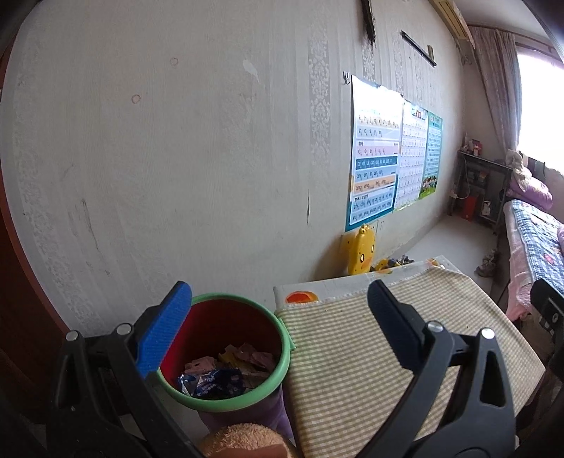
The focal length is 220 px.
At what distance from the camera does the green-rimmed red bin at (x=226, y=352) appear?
0.448 m.
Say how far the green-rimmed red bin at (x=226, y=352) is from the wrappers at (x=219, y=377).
0.149 m.
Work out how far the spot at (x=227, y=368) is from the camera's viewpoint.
0.326 m.
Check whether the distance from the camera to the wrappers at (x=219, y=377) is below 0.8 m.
Yes.
